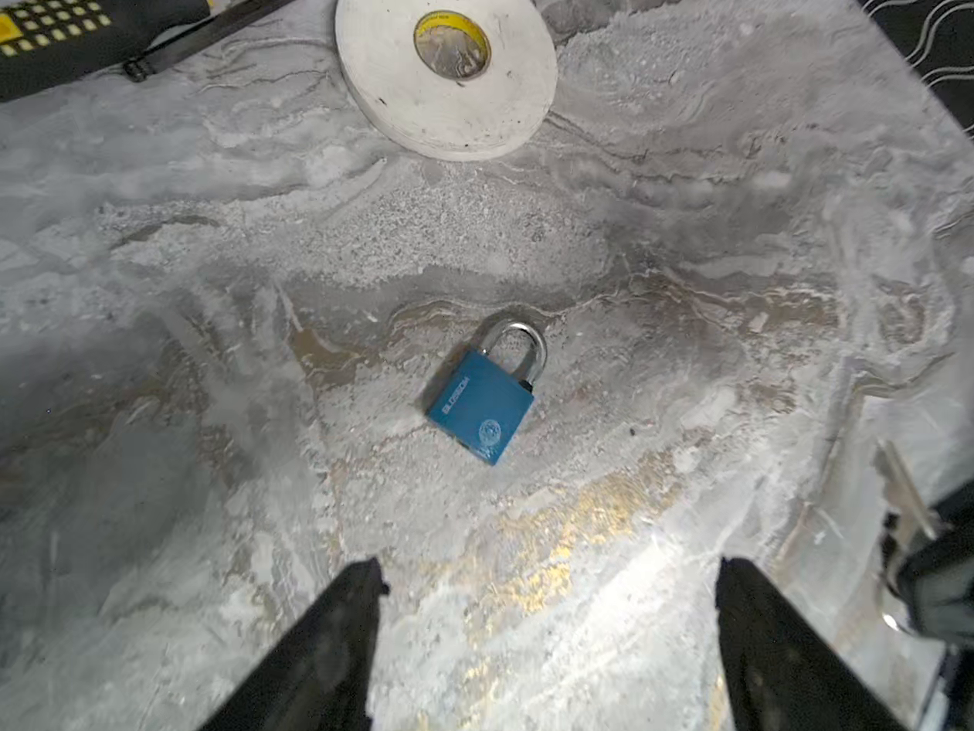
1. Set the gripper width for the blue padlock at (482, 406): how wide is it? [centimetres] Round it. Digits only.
4
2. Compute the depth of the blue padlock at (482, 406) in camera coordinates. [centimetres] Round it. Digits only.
23
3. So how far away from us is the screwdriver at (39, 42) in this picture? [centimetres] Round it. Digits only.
20
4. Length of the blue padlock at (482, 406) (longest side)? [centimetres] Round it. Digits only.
6
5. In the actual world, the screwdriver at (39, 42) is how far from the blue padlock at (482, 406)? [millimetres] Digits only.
219
